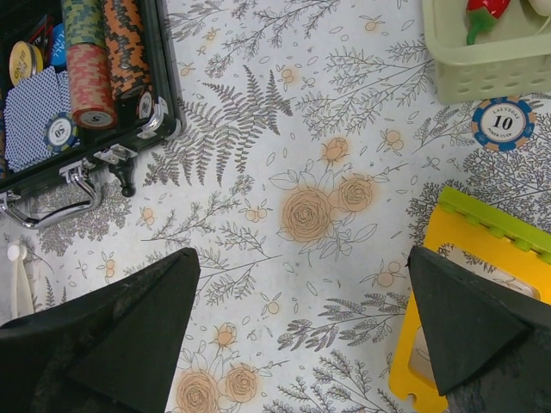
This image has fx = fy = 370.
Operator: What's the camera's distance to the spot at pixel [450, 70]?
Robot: 202 millimetres
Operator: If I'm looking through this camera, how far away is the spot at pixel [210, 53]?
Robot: 356 millimetres
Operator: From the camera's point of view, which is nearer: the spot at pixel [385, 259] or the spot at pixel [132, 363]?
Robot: the spot at pixel [132, 363]
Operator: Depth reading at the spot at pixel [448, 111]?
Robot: 264 millimetres
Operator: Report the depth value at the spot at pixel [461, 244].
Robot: 233 millimetres
